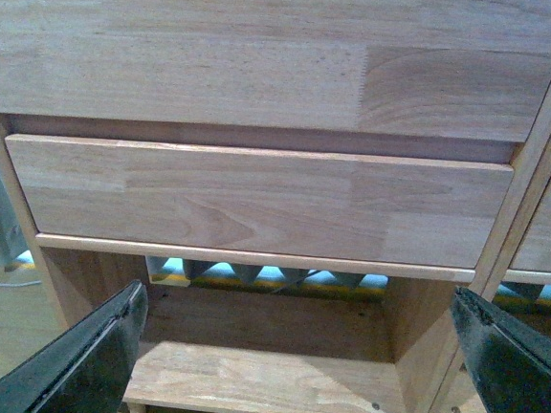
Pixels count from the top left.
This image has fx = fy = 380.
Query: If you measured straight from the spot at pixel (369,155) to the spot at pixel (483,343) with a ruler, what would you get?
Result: ~30.5 centimetres
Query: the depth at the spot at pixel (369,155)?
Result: ~37.9 centimetres
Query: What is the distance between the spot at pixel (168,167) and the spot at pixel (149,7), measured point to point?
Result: ~14.8 centimetres
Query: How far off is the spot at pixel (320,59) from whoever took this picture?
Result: ~32.8 centimetres
